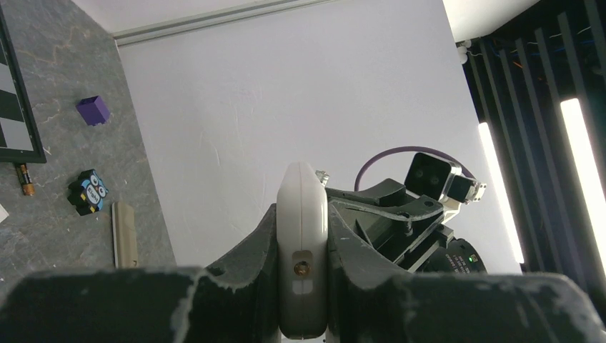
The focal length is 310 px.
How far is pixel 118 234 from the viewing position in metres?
0.531

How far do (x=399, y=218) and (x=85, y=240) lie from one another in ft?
1.529

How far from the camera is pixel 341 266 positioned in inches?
3.10

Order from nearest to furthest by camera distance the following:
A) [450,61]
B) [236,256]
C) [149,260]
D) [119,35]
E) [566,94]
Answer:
[236,256] < [149,260] < [119,35] < [450,61] < [566,94]

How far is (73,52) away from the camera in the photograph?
567 millimetres

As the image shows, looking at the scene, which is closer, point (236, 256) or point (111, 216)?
point (236, 256)

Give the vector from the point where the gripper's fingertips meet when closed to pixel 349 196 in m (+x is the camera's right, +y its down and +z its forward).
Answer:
(0.034, 0.000, 0.089)

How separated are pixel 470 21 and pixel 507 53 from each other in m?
0.410

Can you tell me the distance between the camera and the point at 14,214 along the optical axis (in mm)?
351

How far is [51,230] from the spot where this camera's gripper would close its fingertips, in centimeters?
41.8

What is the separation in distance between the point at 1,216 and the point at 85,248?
5.37 inches

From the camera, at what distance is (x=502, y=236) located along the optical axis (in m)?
0.909

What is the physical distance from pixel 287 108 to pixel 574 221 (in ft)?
6.980

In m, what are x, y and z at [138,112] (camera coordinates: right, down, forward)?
(-0.448, -0.159, 0.814)

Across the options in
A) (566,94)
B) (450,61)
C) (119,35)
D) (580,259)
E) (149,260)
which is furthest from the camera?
(580,259)

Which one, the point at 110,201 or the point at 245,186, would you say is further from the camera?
the point at 245,186

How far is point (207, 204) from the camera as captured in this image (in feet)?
2.715

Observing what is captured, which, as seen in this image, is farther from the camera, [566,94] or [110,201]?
[566,94]

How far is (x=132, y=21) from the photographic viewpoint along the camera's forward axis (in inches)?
30.24

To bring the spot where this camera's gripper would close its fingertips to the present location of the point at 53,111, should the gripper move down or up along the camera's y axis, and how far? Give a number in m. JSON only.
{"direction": "up", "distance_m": 0.111}

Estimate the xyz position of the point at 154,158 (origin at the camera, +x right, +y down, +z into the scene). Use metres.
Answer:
(-0.407, -0.038, 0.813)

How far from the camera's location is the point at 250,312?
0.063m

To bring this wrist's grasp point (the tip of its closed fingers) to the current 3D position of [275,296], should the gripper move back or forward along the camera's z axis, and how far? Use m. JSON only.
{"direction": "back", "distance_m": 0.049}

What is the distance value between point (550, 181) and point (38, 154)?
261.4 cm

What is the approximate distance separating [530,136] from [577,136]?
0.343 meters

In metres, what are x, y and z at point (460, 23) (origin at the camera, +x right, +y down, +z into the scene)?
(0.953, -0.933, 1.913)

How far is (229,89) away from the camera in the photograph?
2.773 feet
